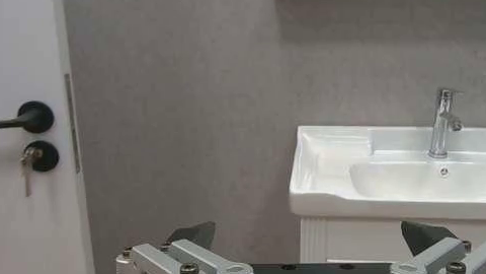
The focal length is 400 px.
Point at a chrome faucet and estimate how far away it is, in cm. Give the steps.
Location: (444, 119)
Opposite edges: (442, 158), (453, 90)
Size in the image = √((453 - 442)² + (158 - 90)²) = 69 px
True size ≈ 18.9 cm
Distance = focal length · true size / size in the image = 400 · 18.9 / 69 = 109.6 cm
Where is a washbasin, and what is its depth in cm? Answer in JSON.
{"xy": [352, 172], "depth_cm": 103.9}
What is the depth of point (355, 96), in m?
1.15
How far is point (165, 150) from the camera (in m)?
1.21
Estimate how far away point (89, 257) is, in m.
0.68
